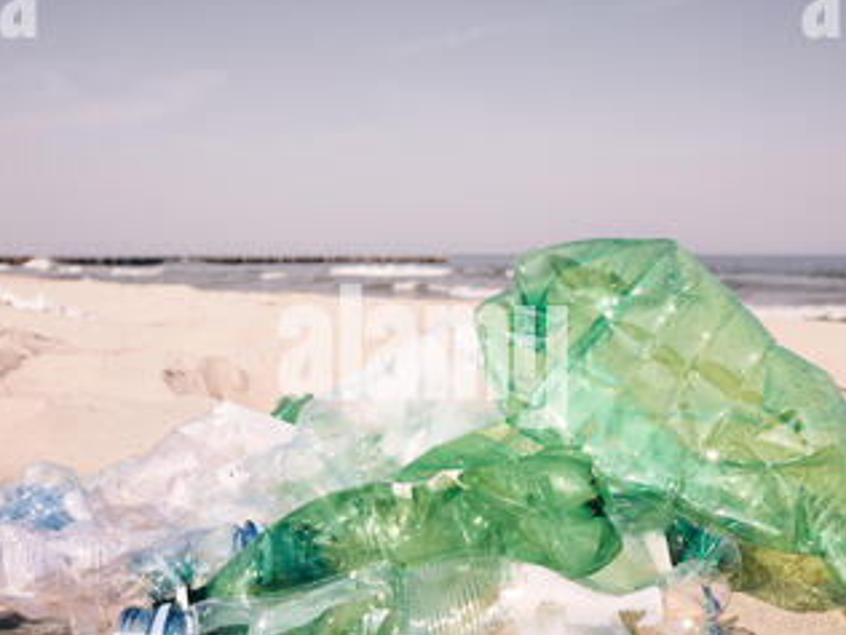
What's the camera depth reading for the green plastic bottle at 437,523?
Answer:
45.9 cm.
